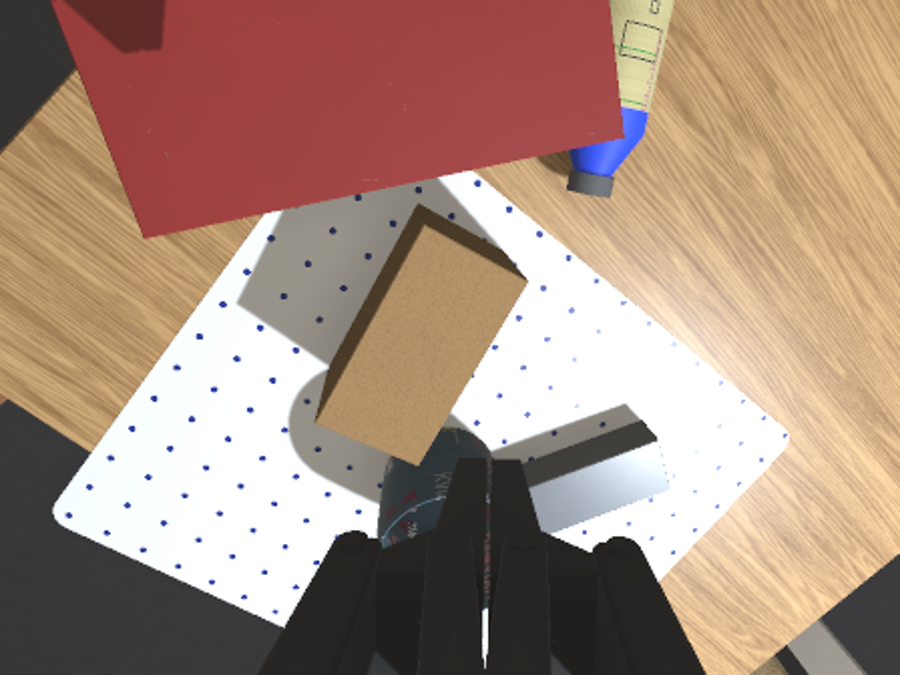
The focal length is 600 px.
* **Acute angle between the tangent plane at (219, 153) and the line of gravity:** 90 degrees
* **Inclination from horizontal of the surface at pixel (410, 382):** 0 degrees
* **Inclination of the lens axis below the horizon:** 69 degrees
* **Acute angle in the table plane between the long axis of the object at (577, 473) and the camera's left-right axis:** 19 degrees
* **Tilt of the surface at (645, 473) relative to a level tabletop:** 0 degrees
